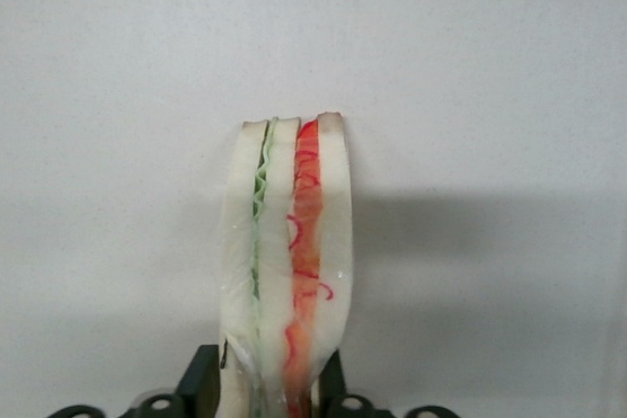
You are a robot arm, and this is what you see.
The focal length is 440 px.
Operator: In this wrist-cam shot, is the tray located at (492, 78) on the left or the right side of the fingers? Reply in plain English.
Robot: Looks like right.
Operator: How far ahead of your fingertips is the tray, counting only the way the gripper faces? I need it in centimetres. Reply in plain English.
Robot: Something like 5.0 centimetres.
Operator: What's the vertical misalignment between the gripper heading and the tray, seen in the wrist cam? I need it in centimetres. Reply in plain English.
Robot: I'd say 11.3 centimetres up.
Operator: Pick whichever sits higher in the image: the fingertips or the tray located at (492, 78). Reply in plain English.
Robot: The tray located at (492, 78) is higher in the image.
